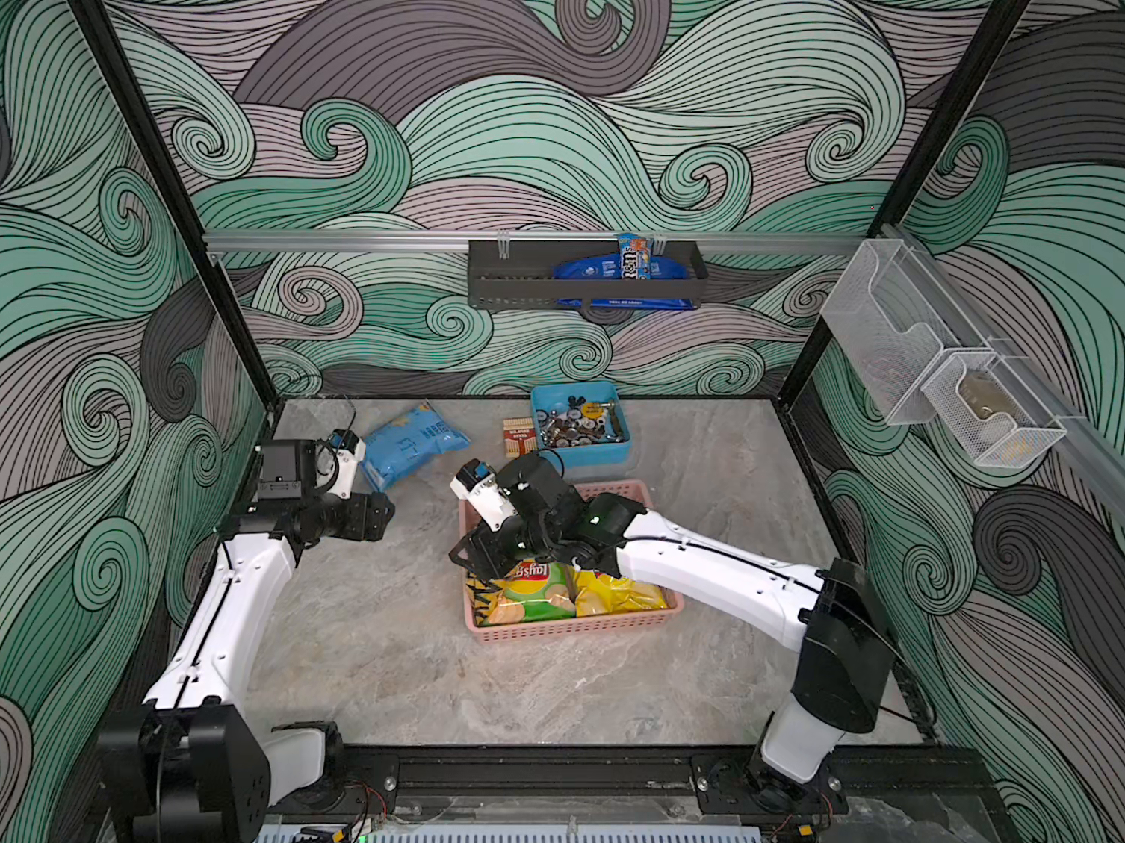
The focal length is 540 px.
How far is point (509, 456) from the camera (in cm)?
112.2
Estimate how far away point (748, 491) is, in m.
1.078
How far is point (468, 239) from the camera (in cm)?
96.0
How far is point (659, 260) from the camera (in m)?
0.952
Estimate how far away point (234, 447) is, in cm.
113.1
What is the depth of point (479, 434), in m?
1.206
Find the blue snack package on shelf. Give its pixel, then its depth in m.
(633, 260), 0.915 m
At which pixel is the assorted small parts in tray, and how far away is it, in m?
(582, 424), 1.174 m
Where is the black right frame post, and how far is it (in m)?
(807, 348), 1.161 m
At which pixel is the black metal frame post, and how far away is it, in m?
(209, 276), 1.003 m
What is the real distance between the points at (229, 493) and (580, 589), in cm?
73.4
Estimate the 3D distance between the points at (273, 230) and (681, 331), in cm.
81.9
